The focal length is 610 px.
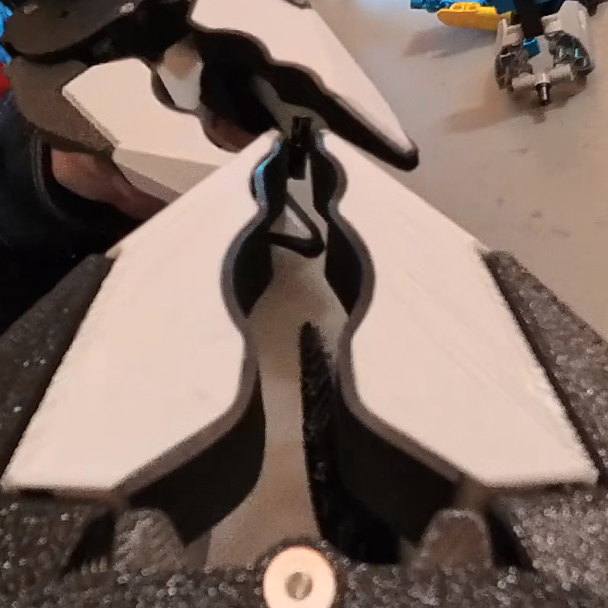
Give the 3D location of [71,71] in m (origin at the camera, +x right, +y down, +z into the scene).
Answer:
(-0.076, -0.078, 0.188)

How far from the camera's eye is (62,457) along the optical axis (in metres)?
0.07

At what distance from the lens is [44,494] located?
6.8 cm

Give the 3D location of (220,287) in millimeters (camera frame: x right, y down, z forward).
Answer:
(-12, -4, 89)

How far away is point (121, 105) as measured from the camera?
0.17 metres

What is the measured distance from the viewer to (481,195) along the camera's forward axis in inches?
9.80

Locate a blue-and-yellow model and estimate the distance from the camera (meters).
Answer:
(523,0), 0.234 meters

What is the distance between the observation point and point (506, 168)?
24.9cm

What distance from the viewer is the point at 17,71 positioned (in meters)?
0.19

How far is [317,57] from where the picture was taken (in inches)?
6.27

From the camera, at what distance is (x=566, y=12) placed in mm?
241
